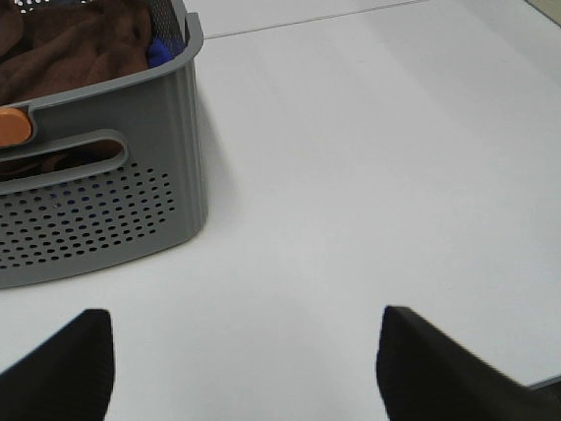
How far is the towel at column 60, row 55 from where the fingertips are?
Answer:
44.8 cm
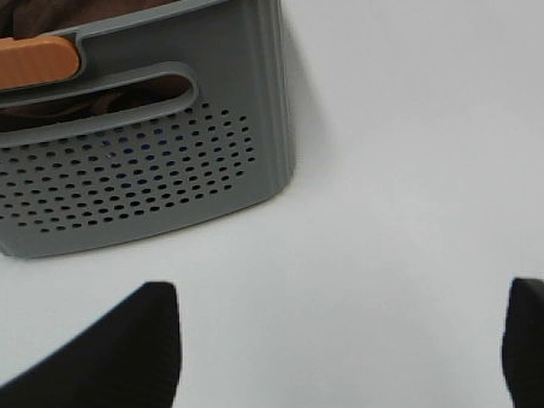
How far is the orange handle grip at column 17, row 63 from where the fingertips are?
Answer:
24.8 cm
